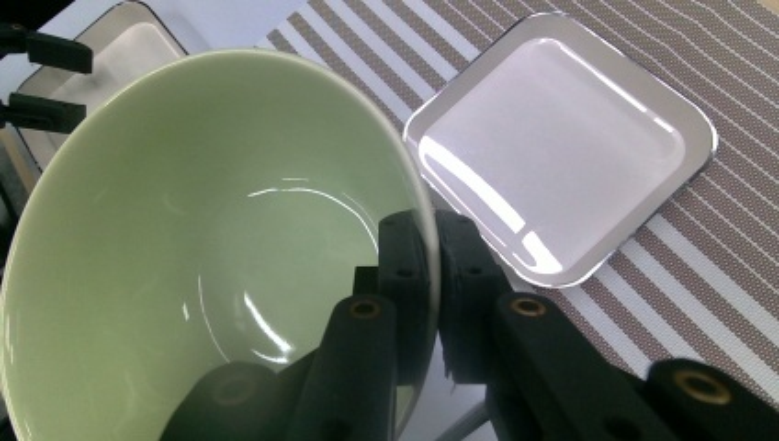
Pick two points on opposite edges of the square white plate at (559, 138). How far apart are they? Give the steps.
Actual size ~ 15.5 cm
Edges: (478, 58), (639, 225)
Size in pixels = sqrt((639 - 478)**2 + (225 - 58)**2) = 232 px
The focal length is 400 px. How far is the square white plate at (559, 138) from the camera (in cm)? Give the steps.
Depth = focal length * actual size / size in pixels = 400 * 15.5 / 232 = 26.7 cm
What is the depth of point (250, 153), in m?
0.132
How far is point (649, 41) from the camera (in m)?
0.275
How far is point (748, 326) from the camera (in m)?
0.228
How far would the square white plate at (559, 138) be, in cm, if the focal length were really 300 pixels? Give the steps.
Depth = focal length * actual size / size in pixels = 300 * 15.5 / 232 = 20.0 cm
